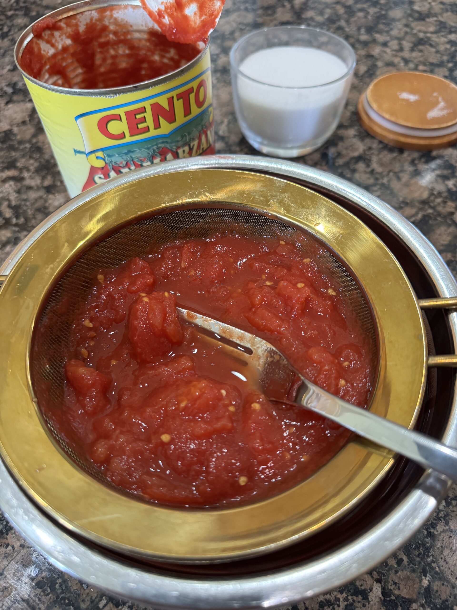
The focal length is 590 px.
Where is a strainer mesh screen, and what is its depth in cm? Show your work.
Position in the image: (141, 247)
Edges: (33, 340), (309, 233)
Size in pixels = sqrt((309 - 33)**2 + (340 - 233)**2) = 296 px
Real size ~ 15.2 cm
Distance = focal length * real size / size in pixels = 590 * 15.2 / 296 = 30.3 cm
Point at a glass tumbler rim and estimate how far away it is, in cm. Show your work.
Position in the image: (295, 27)
Edges: (230, 54), (356, 59)
Size in pixels = sqrt((356 - 230)**2 + (59 - 54)**2) = 126 px
Real size ~ 8.3 cm
Distance = focal length * real size / size in pixels = 590 * 8.3 / 126 = 38.9 cm
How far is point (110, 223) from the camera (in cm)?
30.3
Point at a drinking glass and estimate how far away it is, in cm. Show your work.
Position in the image: (289, 105)
Edges: (276, 155), (304, 27)
Size in pixels = sqrt((304 - 276)**2 + (155 - 27)**2) = 131 px
Real size ~ 8.6 cm
Distance = focal length * real size / size in pixels = 590 * 8.6 / 131 = 38.7 cm
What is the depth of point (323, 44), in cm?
40.5
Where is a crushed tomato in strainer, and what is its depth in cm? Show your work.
Position in the image: (184, 379)
Edges: (36, 393), (370, 315)
Size in pixels = sqrt((370 - 36)**2 + (393 - 315)**2) = 343 px
Real size ~ 16.5 cm
Distance = focal length * real size / size in pixels = 590 * 16.5 / 343 = 28.4 cm
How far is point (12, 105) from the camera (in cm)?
45.2
